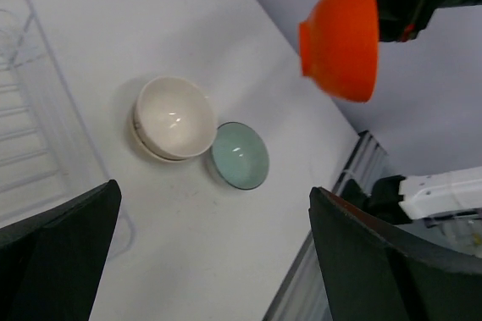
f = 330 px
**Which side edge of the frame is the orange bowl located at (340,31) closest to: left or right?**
Right

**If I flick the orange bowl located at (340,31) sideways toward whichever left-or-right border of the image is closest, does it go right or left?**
Right

